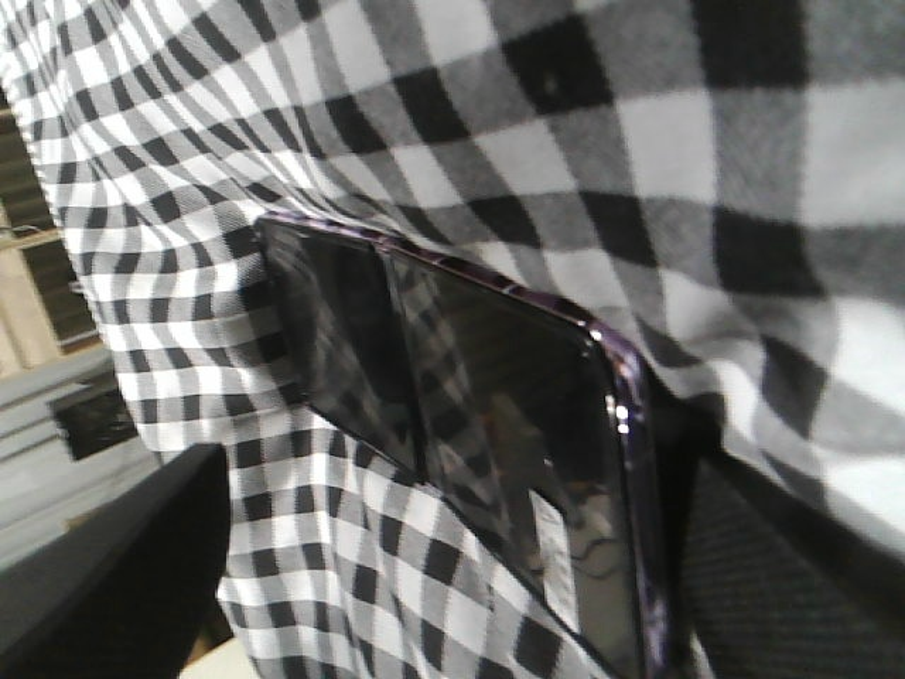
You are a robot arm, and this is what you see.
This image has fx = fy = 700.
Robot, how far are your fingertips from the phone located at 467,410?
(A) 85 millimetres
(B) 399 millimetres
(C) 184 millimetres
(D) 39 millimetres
(D) 39 millimetres
